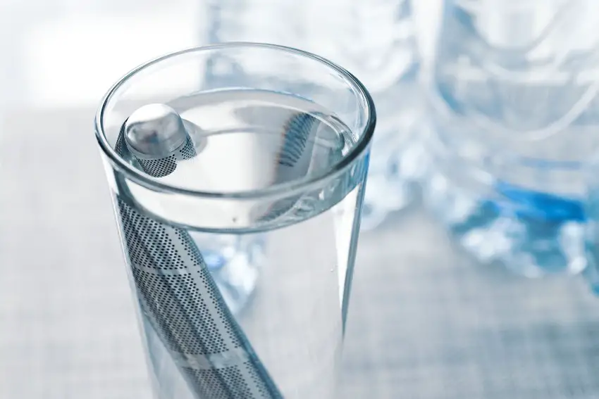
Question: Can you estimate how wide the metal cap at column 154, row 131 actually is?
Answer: ~1.5 cm

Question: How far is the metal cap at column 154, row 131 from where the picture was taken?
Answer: ~33.2 cm

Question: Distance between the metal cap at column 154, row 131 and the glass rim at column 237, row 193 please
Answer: ~3.8 cm

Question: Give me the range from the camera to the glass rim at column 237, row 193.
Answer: ~30.5 cm

